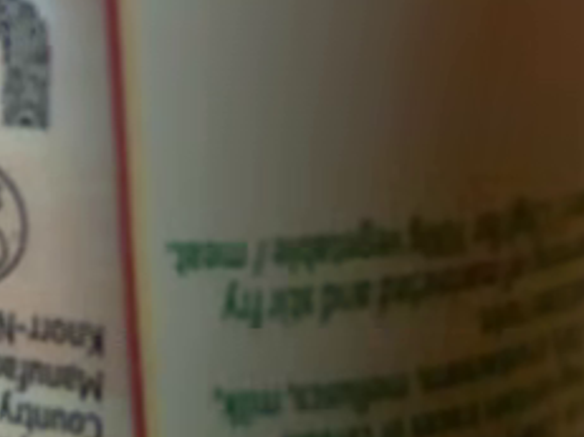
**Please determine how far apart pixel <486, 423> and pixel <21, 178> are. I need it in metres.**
0.033 metres

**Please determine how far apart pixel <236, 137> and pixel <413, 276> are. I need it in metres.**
0.014 metres

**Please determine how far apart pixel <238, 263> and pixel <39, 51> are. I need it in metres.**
0.016 metres

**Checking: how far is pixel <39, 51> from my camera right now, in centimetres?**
4.3 centimetres

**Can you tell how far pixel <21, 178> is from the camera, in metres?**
0.045 metres

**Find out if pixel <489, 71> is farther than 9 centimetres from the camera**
No

